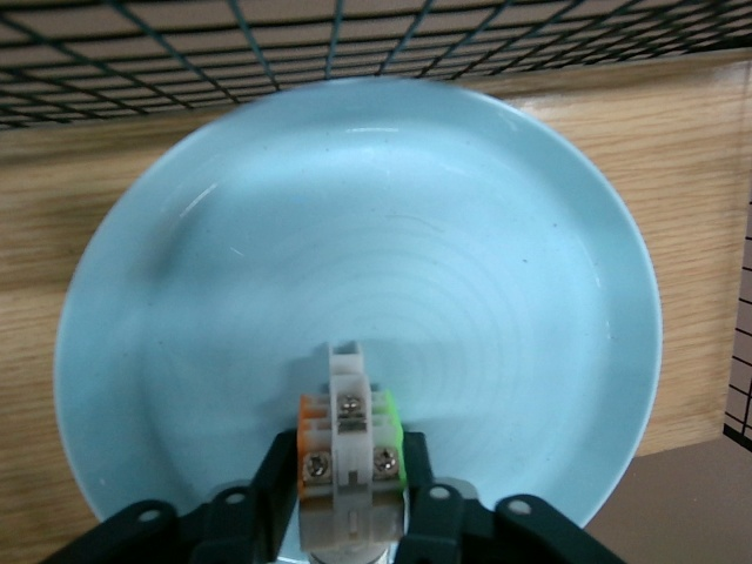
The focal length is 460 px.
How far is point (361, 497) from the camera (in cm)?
11.8
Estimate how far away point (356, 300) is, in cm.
14.9
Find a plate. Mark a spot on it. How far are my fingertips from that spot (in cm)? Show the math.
Where the fingertips would meet: pixel (351, 459), depth ≈ 16.4 cm
Plate: pixel (470, 270), depth ≈ 15.3 cm
Forward = object depth − fingertip depth = 15.3 − 16.4 = -1.1 cm
Right of the fingertips ≈ 4.1 cm
Down from the fingertips ≈ -6.8 cm
Straight-line distance = √(forward² + right² + down²) = √((-1.1)² + 4.1² + (-6.8)²) = 8.0 cm
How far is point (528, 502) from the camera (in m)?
0.109
